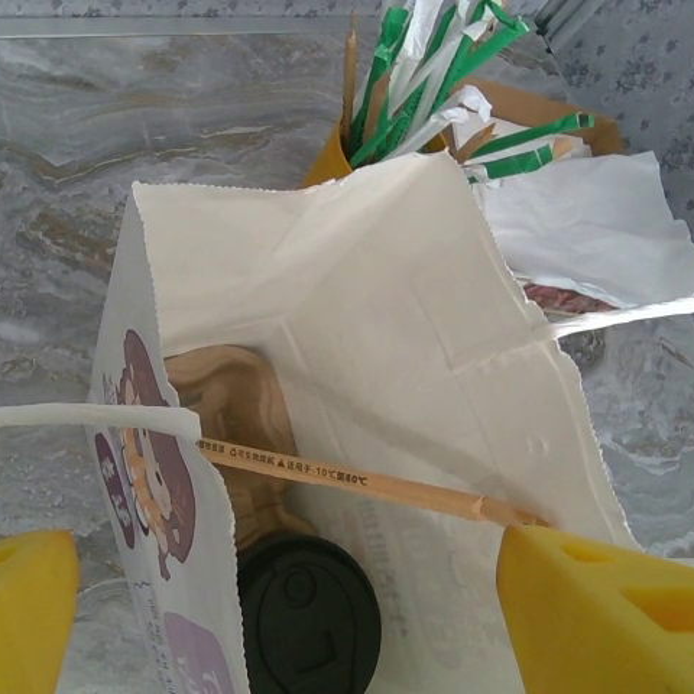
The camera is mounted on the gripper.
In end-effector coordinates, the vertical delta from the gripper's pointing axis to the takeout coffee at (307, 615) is 15.4 cm down.
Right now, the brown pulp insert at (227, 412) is 27.3 cm from the gripper tips.
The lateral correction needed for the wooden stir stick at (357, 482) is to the right.
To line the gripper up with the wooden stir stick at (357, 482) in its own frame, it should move 3.1 cm right and 8.1 cm down.
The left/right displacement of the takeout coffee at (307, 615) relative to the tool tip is 1.1 cm right.
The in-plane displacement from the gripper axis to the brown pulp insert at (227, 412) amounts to 3.6 cm left and 12.3 cm down.
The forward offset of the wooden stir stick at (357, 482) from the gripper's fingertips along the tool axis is 12.1 cm.
